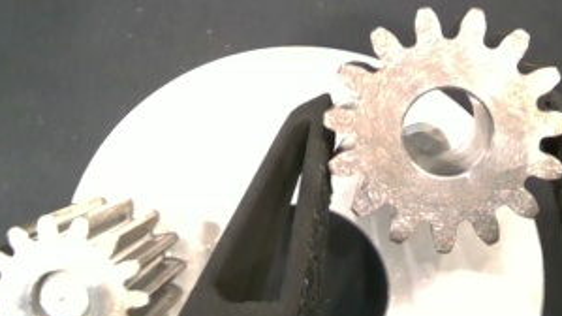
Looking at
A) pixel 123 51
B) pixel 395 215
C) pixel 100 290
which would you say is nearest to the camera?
pixel 395 215

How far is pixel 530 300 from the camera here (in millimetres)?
163

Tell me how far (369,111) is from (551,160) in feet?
0.103

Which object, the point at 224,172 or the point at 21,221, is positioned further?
the point at 21,221

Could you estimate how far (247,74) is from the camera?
16.8 cm

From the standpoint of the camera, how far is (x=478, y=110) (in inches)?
4.00

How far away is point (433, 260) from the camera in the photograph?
166 millimetres

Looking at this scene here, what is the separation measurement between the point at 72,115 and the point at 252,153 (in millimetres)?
56

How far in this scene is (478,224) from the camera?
0.097m

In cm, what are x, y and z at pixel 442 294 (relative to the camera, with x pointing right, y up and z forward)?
(4.5, -3.8, 16.6)

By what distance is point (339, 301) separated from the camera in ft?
0.579

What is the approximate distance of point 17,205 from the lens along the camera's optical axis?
0.637 feet

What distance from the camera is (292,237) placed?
0.283 feet

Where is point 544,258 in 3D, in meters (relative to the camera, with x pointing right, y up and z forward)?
(0.076, -0.029, 0.167)

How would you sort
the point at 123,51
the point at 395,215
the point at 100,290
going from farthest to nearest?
the point at 123,51 > the point at 100,290 > the point at 395,215

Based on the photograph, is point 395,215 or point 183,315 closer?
point 183,315

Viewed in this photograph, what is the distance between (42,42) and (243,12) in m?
0.059

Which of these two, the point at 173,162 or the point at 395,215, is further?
the point at 173,162

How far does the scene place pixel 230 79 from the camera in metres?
0.169

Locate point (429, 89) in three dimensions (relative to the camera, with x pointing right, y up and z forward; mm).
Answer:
(25, 11, 98)

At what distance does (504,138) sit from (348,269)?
0.088 meters

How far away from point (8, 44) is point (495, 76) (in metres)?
0.146

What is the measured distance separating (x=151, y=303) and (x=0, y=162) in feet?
0.212
